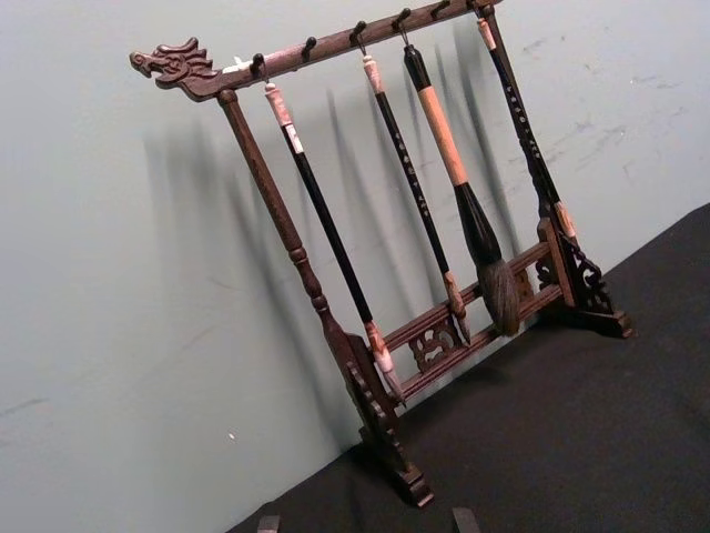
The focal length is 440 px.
Prompt: Depth to the tall dark wooden rack near <357, 358>, please. Use cm. If something is missing from the image, reply absent.
Response: Its depth is about 30.0 centimeters.

Prompt: Tell me the distance from the viewpoint to the point at <497, 128>. Use cm.
Response: I'd estimate 41.4 centimeters.

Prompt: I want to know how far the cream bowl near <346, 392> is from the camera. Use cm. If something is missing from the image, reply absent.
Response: absent

Prompt: Quick one: depth of the point at <48, 60> in cm?
Response: It's roughly 29.6 centimeters from the lens.

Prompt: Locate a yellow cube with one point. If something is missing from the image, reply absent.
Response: absent

